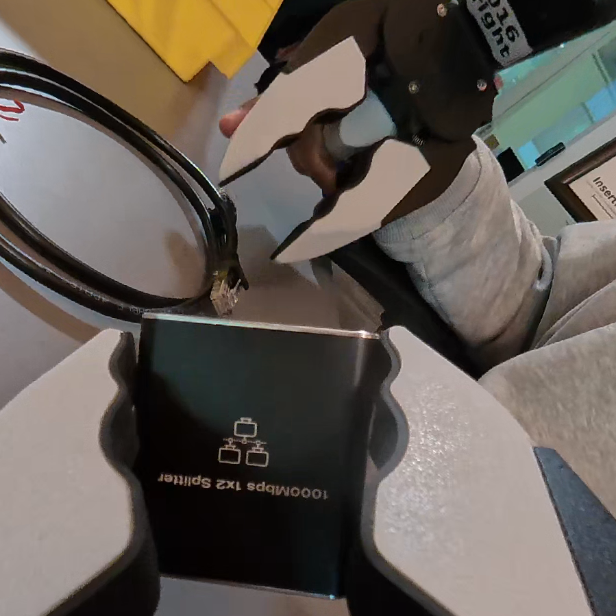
real distance pixel (481,372) to pixel (114,508) (inches) = 19.4
pixel (401,136) behind pixel (114,508) (depth) (inches) = 8.9
farther target (pixel (452,269), pixel (481,372)) = pixel (481,372)
